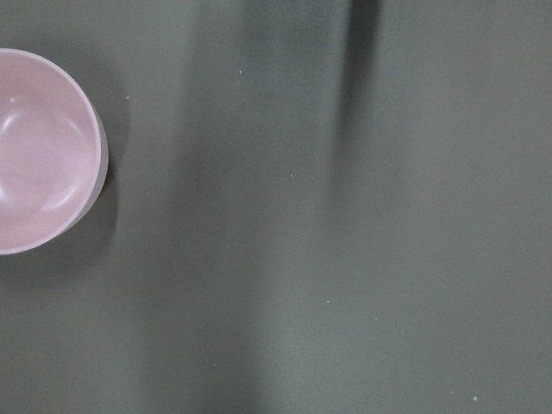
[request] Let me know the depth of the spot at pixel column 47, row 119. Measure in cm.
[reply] 30 cm
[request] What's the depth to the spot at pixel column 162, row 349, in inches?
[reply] 12 in
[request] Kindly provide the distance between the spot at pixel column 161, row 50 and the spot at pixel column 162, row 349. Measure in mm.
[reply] 232 mm
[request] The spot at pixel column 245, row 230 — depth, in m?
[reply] 0.31 m
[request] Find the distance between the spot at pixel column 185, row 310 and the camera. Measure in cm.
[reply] 31 cm
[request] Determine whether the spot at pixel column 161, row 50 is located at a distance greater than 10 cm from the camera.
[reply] yes
